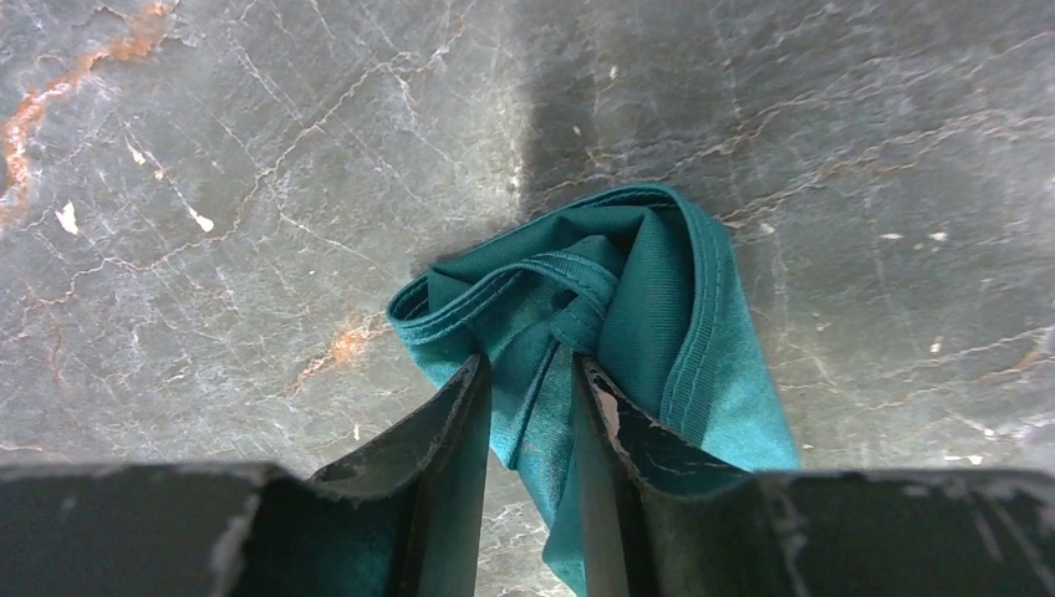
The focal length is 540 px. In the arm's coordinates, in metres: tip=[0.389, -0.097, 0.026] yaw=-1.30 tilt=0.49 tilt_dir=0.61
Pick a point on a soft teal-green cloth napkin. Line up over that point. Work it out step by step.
Soft teal-green cloth napkin: pixel (606, 282)
Spot straight below the gripper: (529, 367)
Error right in the image ≈ 0.020 m
Error up in the image ≈ 0.029 m
Image right, in the arm's axes = (cos(yaw), sin(yaw)) = (cos(-1.30), sin(-1.30)) = (0.267, -0.964)
Image up, in the arm's axes = (-sin(yaw), cos(yaw)) = (0.964, 0.267)
Move = error right × image right + error up × image up = 0.020 × (0.267, -0.964) + 0.029 × (0.964, 0.267) = (0.033, -0.012) m
New position = tip + move = (0.389, -0.097) + (0.033, -0.012) = (0.422, -0.109) m
Distance to move = √(0.033² + (-0.012)²) = 0.035 m
Already lined up (within 0.02 m)? 0.035 ≥ 0.02, so no
